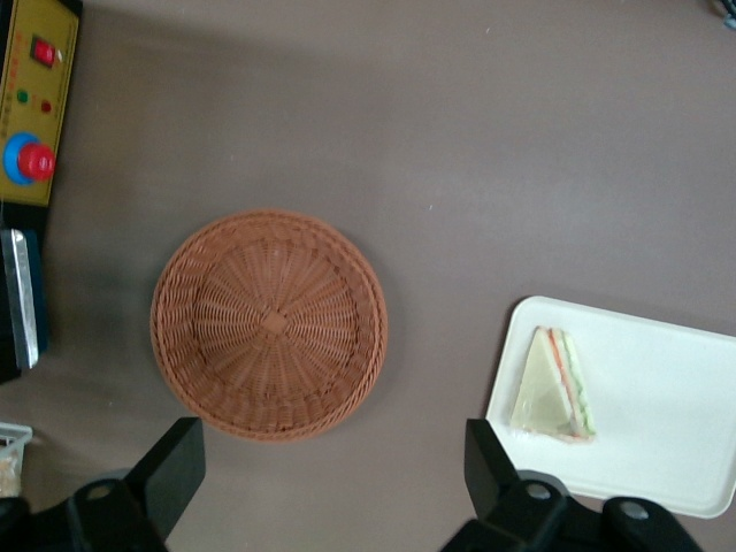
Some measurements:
How many cm is the sandwich from the camera along each axis? The axes are x right, y down, z forward; give signed x, y, z. Answer: 24.6, 17.3, 61.1
